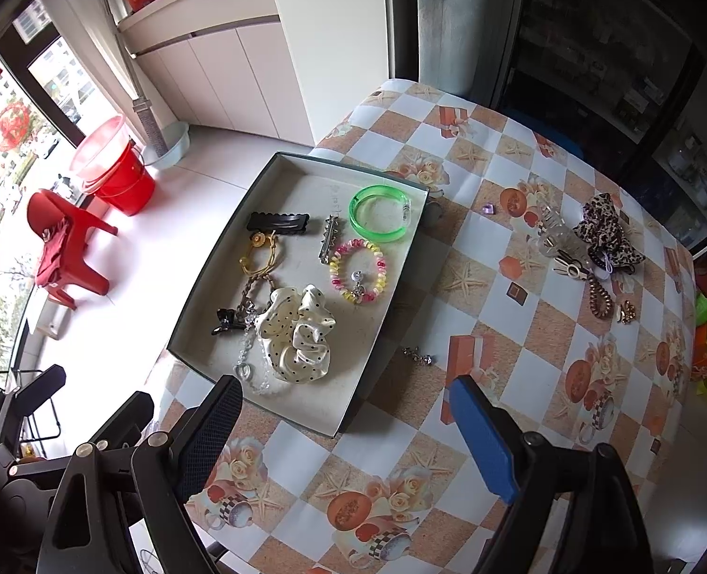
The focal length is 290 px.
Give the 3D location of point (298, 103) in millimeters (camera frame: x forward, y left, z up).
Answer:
(826, 180, 620)

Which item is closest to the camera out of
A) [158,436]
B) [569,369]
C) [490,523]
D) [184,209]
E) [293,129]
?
[158,436]

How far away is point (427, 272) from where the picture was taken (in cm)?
31.5

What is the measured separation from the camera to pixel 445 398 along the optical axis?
0.874 ft

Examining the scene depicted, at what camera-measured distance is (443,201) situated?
1.138 feet

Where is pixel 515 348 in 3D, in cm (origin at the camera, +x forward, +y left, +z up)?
(27.6, -17.7, -6.5)

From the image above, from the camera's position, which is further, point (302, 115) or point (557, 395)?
point (302, 115)

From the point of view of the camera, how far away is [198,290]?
0.296 meters

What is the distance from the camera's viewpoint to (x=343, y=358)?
11.27 inches

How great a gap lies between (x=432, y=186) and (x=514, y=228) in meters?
0.119

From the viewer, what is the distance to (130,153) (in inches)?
37.12

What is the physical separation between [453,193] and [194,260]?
1.003 meters

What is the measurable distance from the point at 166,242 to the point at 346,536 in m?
1.250

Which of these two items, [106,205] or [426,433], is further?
[106,205]

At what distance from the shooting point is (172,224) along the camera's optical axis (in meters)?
1.093

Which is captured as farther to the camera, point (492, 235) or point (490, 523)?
point (492, 235)

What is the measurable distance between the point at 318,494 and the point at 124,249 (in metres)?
1.426

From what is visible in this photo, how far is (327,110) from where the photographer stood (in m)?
0.653

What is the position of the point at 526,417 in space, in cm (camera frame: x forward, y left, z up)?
(24.8, -18.7, -13.7)

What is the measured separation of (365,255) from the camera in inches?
12.67

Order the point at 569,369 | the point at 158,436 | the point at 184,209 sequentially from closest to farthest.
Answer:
the point at 158,436
the point at 569,369
the point at 184,209

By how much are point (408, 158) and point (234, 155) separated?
1.108 m

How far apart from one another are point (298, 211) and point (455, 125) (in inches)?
11.44
